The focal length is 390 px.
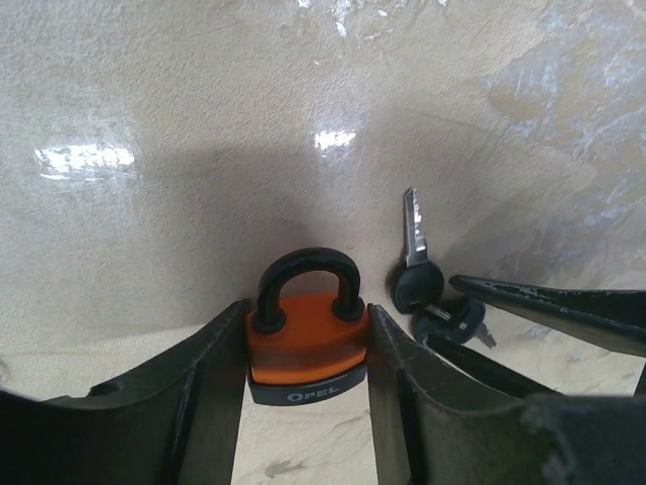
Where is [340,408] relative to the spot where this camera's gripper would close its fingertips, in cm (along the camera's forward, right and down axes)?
(5.3, 1.4, 5.9)

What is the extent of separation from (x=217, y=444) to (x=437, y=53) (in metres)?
0.12

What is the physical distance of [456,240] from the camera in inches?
6.29

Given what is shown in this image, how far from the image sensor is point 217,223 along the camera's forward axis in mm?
129

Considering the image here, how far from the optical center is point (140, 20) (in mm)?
95

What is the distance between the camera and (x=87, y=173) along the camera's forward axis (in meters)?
0.11

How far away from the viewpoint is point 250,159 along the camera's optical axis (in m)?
0.12

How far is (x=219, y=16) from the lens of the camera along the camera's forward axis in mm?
99

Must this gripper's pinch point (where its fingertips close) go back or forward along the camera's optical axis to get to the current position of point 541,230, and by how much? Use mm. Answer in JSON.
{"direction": "forward", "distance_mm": 21}

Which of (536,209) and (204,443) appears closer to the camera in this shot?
(204,443)

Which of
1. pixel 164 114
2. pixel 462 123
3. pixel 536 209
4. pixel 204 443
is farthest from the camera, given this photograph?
pixel 536 209

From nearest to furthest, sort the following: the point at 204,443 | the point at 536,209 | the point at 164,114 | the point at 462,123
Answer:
the point at 204,443 → the point at 164,114 → the point at 462,123 → the point at 536,209

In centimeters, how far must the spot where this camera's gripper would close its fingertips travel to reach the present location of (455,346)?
5.8

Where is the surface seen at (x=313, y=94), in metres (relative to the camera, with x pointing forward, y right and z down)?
(0.115, -0.005, -0.044)

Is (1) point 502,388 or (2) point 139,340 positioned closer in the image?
(1) point 502,388

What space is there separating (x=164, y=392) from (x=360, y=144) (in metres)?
0.09

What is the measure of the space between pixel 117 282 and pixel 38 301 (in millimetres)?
25

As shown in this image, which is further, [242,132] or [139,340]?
[139,340]

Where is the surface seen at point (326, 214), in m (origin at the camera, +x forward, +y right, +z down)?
(0.138, -0.001, -0.011)

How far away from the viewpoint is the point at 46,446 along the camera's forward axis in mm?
43

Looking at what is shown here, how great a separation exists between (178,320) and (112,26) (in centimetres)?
9.6

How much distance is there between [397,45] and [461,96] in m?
0.03

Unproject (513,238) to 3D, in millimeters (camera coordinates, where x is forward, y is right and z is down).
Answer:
(167, 79, -3)

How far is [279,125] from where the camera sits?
0.12 meters

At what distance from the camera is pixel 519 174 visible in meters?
0.15

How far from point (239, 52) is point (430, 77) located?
0.189 feet

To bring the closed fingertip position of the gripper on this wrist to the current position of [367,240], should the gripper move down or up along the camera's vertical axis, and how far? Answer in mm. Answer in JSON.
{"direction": "up", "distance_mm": 26}
